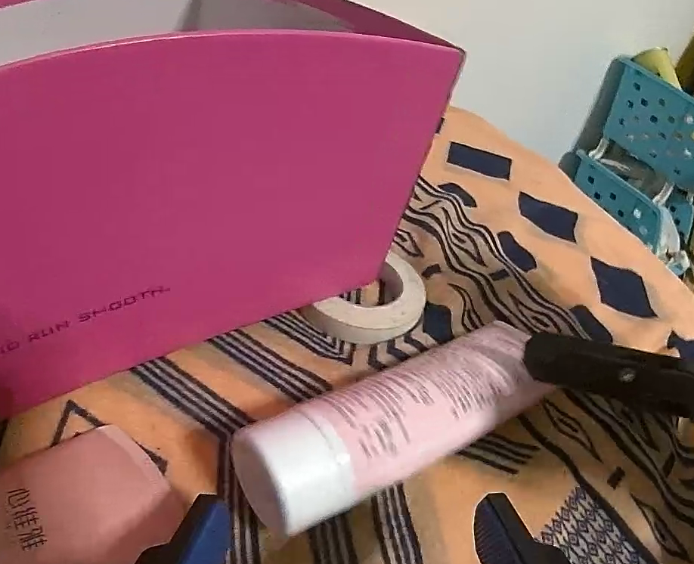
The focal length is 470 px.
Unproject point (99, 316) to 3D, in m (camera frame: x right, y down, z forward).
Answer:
(-0.072, 0.007, 0.122)

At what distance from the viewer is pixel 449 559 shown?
127 millimetres

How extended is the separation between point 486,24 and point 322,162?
490mm

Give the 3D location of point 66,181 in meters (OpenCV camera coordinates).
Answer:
(-0.062, -0.026, 0.089)

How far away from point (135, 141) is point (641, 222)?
86.4 centimetres

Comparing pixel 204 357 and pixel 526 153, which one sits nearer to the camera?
pixel 204 357

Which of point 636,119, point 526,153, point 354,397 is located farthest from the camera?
point 636,119

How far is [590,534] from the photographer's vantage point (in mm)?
143

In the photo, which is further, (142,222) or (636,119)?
(636,119)

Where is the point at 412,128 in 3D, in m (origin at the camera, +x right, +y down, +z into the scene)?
(0.021, -0.052, 0.149)

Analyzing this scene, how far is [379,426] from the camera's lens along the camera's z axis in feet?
0.419

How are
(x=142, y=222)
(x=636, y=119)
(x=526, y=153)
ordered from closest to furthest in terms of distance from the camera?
(x=142, y=222)
(x=526, y=153)
(x=636, y=119)

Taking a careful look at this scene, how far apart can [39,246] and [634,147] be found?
89.9cm

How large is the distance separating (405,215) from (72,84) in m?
0.216

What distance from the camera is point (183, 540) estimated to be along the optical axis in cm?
8.3

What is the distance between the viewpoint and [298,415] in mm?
124

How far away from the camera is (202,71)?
9.4cm

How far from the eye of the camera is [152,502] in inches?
4.03

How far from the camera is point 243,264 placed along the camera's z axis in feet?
0.481

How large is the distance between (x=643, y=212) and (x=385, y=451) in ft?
2.672

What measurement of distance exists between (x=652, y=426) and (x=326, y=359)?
170 millimetres

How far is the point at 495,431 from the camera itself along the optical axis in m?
0.170

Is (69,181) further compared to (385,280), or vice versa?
(385,280)
